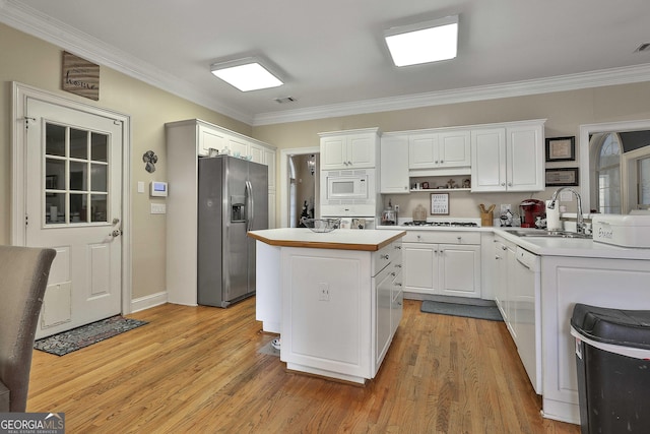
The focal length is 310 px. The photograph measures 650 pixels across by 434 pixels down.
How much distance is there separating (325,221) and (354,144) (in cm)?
178

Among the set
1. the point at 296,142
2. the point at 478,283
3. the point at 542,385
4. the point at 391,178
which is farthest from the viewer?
the point at 296,142

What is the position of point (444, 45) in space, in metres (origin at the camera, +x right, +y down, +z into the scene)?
(1.07, -1.53, 2.79)

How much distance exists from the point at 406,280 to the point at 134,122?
3.66m

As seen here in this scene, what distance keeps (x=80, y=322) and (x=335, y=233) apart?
256cm

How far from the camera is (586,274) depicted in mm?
1586

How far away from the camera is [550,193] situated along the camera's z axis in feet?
12.8

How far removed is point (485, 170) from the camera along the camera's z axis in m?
3.96

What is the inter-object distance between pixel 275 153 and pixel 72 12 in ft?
10.0

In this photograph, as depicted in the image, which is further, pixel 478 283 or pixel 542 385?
pixel 478 283

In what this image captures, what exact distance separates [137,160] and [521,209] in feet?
15.3

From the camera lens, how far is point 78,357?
2.35 meters

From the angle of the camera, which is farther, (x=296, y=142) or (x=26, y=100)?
(x=296, y=142)

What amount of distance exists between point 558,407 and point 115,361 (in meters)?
2.84

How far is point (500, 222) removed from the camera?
4023mm

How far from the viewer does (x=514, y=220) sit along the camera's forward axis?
13.0 feet

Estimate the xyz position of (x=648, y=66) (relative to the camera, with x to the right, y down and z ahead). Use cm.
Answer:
(361, -168, 349)

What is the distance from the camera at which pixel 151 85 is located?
11.9 ft

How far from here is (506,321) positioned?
9.10ft

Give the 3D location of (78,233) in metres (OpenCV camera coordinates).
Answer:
(-2.32, 0.15, 2.94)

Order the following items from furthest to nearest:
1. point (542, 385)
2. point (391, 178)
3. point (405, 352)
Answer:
point (391, 178)
point (405, 352)
point (542, 385)

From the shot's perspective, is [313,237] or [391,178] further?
[391,178]

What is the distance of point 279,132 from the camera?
5285 mm
